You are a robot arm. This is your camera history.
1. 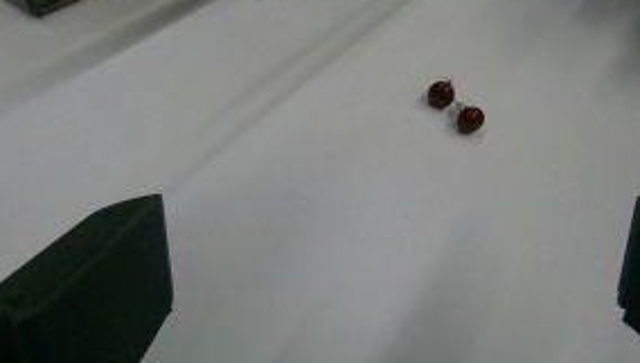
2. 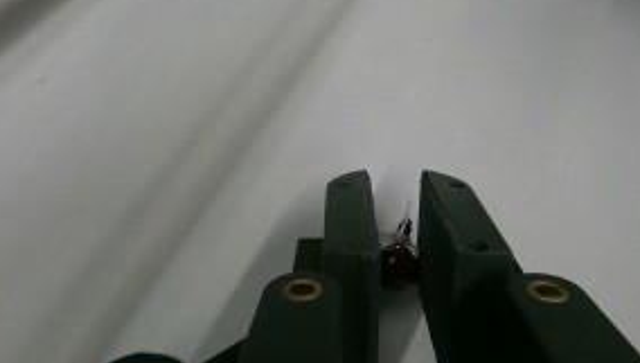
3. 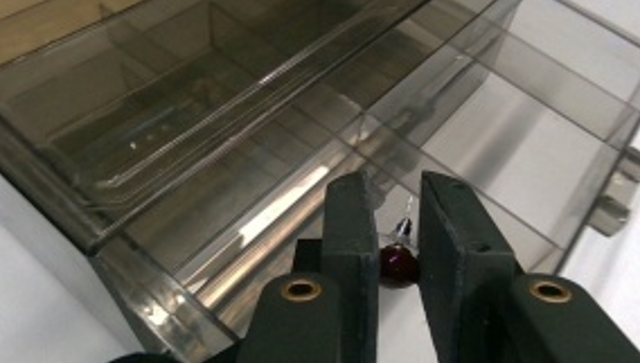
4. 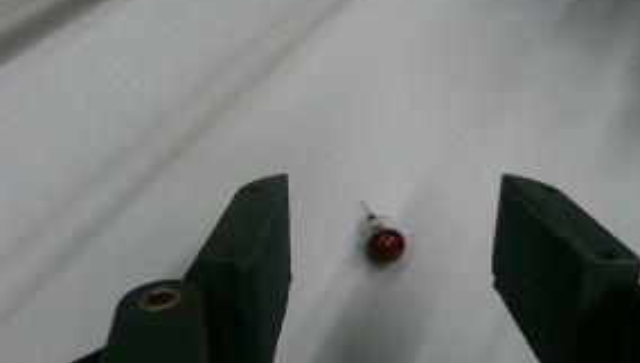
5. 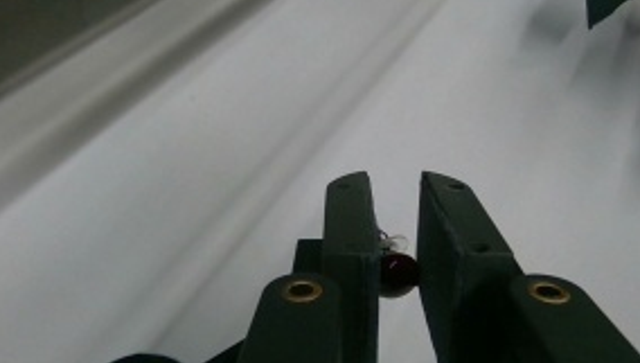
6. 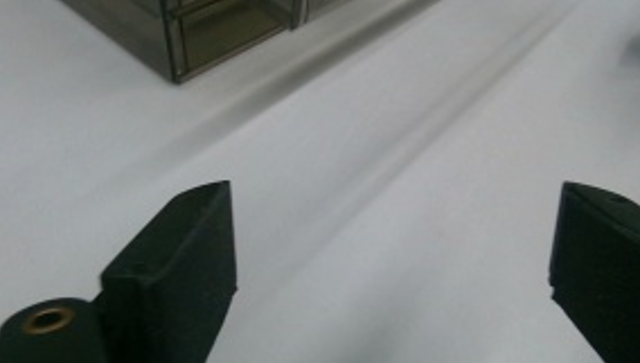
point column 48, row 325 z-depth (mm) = 67
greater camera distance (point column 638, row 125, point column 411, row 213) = point column 638, row 125
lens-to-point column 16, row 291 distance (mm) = 167
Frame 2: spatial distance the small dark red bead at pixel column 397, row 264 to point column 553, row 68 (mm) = 96
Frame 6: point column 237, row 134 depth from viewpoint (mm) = 223
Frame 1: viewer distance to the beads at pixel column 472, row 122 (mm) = 197
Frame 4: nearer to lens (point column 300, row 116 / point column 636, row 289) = point column 636, row 289
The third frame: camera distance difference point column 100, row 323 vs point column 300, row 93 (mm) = 60
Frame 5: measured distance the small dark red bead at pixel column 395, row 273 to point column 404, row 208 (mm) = 95
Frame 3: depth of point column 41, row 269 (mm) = 200
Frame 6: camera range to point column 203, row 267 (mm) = 83
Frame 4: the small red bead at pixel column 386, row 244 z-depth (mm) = 132
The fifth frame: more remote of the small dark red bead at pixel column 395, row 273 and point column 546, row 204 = point column 546, row 204
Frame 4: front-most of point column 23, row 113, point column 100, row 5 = point column 23, row 113
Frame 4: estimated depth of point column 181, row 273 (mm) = 132
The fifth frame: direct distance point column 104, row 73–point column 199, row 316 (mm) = 111
